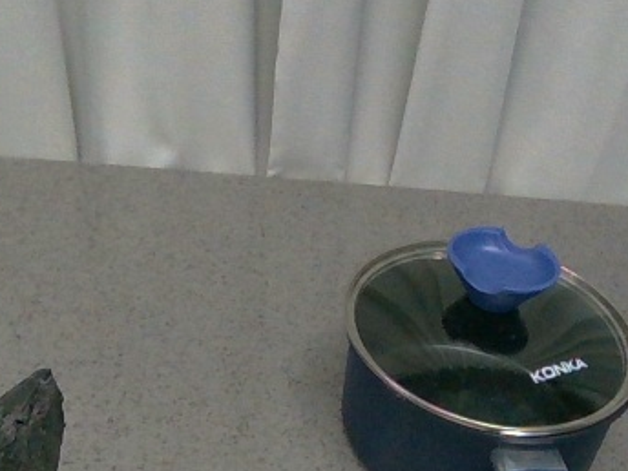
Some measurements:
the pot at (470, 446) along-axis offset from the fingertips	19.3 cm
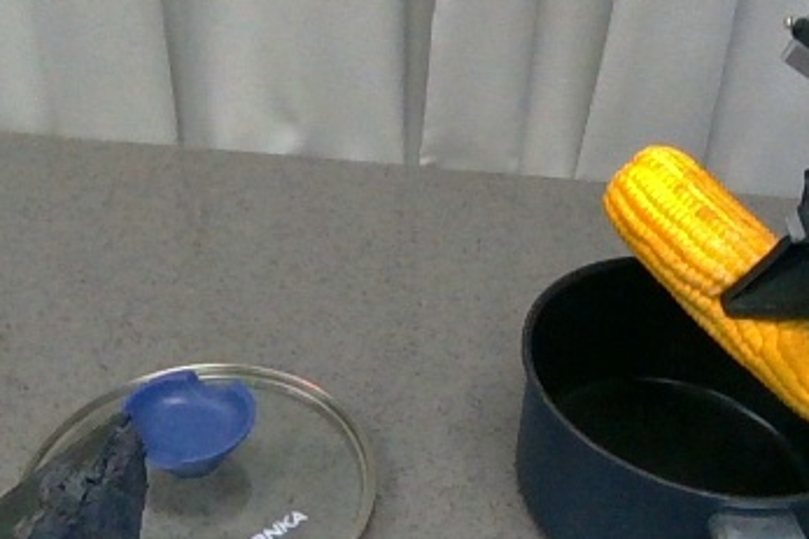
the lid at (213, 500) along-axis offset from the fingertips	25.5 cm
